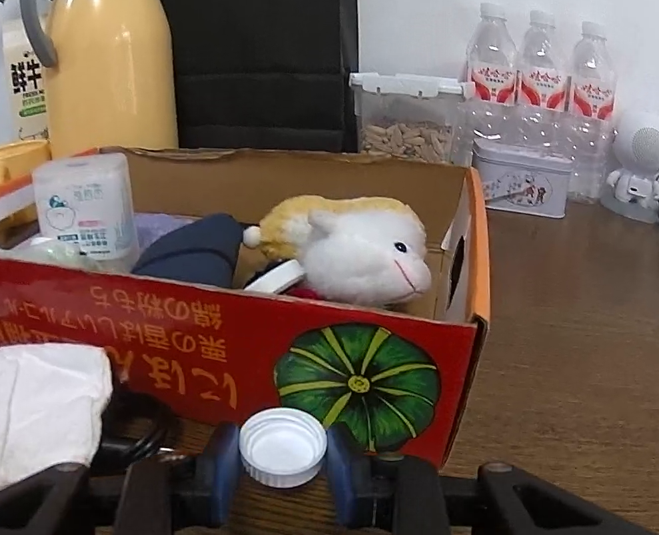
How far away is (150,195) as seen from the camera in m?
0.419

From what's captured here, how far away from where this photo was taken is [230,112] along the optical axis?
21.42 inches

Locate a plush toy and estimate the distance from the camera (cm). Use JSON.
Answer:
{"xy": [359, 250], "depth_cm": 22.7}

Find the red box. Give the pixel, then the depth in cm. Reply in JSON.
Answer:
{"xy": [122, 326], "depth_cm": 18.6}

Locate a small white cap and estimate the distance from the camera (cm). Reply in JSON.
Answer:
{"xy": [282, 448], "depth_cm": 11.5}

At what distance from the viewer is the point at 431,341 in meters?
0.154

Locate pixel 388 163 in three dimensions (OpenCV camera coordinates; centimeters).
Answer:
(4.4, -7.7, 36.2)

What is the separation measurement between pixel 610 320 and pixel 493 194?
222mm

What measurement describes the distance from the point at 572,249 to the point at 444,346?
323mm

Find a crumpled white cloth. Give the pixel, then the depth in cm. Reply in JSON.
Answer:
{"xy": [6, 410], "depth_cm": 16.5}

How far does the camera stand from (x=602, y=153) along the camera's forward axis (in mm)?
531

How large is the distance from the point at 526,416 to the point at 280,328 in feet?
0.426

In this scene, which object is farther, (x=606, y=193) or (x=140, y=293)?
(x=606, y=193)

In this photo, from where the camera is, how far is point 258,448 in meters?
0.114

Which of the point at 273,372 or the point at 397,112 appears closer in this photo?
the point at 273,372

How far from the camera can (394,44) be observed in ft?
1.913

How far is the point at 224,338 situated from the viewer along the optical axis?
0.175 meters

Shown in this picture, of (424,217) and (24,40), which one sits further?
(24,40)

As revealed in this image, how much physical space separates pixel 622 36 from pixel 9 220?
69.6 cm

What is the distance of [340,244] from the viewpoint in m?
0.229

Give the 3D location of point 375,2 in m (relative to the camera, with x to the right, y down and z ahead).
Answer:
(0.064, -0.336, 0.564)
